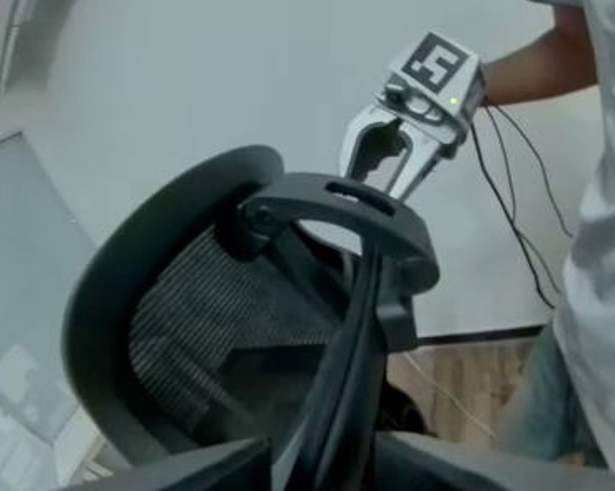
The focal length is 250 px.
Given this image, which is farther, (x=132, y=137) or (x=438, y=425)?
(x=132, y=137)

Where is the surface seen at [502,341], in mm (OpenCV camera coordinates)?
(904, 391, 926)

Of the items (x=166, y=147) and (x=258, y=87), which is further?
(x=166, y=147)

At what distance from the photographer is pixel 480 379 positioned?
0.823 meters

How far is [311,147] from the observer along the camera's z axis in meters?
0.937

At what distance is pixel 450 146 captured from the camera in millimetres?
268

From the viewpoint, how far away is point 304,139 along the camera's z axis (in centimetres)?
93.1

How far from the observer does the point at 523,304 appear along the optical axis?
34.34 inches

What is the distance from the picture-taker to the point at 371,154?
0.327 metres

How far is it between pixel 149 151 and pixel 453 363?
5.903 ft

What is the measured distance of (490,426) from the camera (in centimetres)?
64.1

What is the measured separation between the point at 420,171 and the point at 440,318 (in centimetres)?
98.9

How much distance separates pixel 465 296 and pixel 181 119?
1.442 m

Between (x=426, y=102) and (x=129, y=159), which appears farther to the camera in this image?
(x=129, y=159)

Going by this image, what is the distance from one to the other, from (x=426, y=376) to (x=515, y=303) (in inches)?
20.29

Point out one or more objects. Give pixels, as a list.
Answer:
- thin black back-frame bar [343,376]

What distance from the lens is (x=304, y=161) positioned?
3.182 feet

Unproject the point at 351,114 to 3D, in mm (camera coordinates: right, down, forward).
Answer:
(144, -448, 846)
